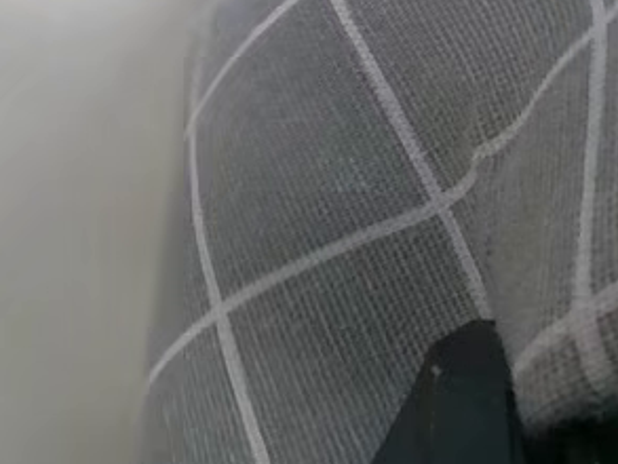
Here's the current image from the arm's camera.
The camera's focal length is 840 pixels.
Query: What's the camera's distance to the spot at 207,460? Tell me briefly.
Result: The depth is 11.6 centimetres.
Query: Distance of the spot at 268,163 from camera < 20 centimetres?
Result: yes
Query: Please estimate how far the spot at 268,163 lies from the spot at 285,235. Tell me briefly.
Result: My estimate is 1.5 centimetres.
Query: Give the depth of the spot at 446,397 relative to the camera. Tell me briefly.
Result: About 6.7 centimetres.
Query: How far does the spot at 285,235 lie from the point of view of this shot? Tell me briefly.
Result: It's roughly 12.5 centimetres from the lens.
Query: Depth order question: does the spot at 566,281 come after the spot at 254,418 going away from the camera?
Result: no
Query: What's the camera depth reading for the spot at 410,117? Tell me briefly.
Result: It's roughly 11.7 centimetres from the lens.
